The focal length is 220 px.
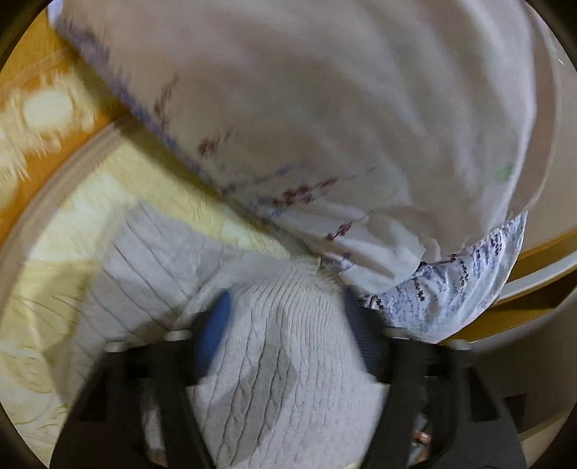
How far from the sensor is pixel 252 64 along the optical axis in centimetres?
7.3

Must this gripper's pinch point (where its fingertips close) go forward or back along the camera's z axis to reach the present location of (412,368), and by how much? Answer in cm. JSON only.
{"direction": "back", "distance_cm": 7.9}

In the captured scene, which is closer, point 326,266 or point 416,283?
point 326,266

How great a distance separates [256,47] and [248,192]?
0.100 metres

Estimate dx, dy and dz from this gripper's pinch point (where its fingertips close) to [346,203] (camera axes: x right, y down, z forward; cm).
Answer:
(4.2, -5.7, 2.3)

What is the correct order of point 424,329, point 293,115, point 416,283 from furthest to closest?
point 424,329, point 416,283, point 293,115

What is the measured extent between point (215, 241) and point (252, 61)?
11.5cm

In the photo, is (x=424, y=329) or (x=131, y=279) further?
(x=424, y=329)

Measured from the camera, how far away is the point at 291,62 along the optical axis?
0.071 meters

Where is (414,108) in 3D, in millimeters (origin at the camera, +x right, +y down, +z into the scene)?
(60, -59, 79)

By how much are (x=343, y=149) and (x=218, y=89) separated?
69 millimetres

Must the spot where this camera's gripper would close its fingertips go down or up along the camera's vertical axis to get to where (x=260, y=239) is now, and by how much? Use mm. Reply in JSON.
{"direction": "up", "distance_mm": 32}

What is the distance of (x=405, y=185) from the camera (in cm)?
12.8

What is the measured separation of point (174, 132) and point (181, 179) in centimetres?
3.6

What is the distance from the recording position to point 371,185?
13.1cm

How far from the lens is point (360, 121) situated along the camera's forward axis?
3.60 inches

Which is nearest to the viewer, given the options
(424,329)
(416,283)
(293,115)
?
(293,115)

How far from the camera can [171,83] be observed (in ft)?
0.271

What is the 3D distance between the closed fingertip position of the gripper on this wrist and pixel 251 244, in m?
0.062

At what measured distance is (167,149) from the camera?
13.5cm

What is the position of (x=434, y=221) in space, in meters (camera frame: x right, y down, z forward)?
(0.132, -0.013, 0.169)

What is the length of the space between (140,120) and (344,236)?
7.28 inches

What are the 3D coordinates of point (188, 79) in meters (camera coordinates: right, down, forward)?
(-0.047, -0.075, 0.080)

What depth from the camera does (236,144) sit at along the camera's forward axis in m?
0.114

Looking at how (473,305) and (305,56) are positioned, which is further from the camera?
(473,305)

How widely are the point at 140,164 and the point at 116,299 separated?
89mm

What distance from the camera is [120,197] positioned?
0.102m
